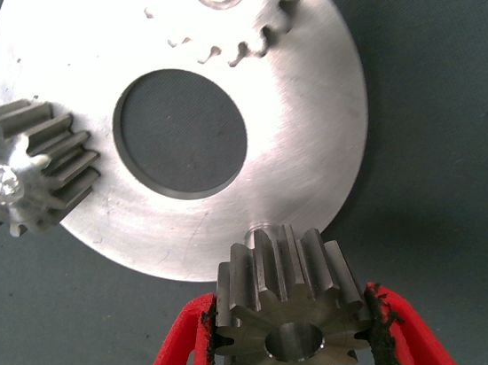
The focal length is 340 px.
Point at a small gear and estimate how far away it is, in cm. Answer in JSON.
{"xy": [33, 173], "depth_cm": 10.5}
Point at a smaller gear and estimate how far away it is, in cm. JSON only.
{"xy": [228, 28], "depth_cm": 8.7}
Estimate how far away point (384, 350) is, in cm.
7.8
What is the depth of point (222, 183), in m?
0.142
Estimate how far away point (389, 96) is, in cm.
12.6
